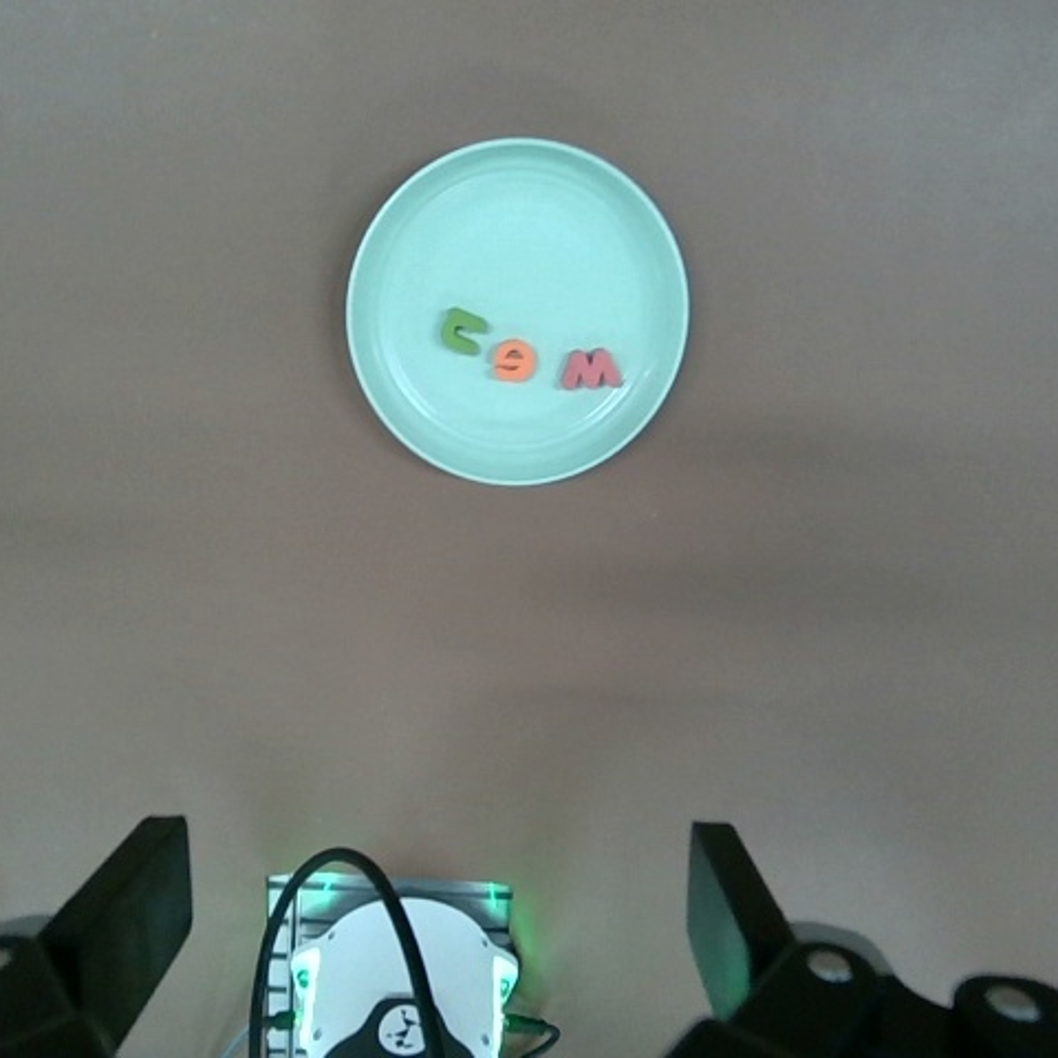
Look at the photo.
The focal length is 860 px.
- Does a 40cm opening suffice to grasp the blue plate at column 530, row 236 across its width? Yes or no?
= Yes.
